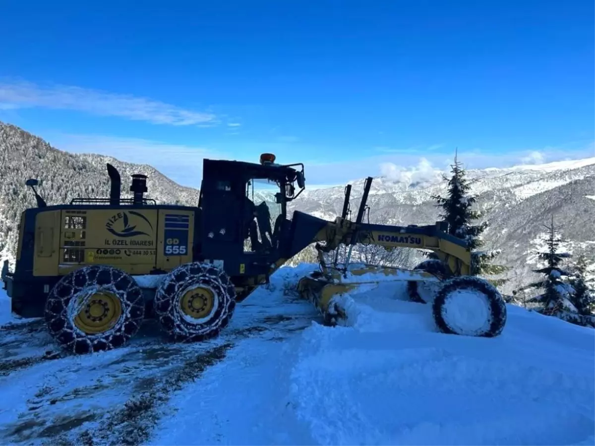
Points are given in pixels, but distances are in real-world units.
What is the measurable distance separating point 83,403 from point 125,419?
747 mm

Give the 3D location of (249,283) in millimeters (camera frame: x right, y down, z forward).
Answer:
(-912, 1157, 8266)

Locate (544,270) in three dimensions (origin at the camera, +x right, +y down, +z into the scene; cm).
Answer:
(1123, 218, 1975)

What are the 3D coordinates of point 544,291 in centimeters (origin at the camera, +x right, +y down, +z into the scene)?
(1193, 330, 2098)

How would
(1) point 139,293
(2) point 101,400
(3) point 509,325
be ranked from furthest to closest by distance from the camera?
(3) point 509,325 > (1) point 139,293 > (2) point 101,400

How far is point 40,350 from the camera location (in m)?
6.38

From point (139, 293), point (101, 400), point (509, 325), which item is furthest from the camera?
point (509, 325)

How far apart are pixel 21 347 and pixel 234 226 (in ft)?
12.3

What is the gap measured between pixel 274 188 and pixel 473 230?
14773 millimetres

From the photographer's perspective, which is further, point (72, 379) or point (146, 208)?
point (146, 208)

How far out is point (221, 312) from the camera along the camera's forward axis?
6.85 meters

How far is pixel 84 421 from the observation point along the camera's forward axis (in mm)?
4109

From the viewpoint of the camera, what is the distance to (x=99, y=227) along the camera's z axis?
702 cm

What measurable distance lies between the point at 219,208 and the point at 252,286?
1.69 m

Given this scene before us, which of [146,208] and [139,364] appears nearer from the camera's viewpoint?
[139,364]

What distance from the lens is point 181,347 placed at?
21.0 ft

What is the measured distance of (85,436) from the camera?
3.82 meters

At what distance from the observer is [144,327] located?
764cm

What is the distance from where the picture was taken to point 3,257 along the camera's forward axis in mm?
33219

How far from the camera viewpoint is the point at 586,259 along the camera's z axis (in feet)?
78.3

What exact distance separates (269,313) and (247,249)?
1.61m

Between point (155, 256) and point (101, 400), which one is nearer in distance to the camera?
point (101, 400)

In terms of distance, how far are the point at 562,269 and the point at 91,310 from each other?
2102 centimetres
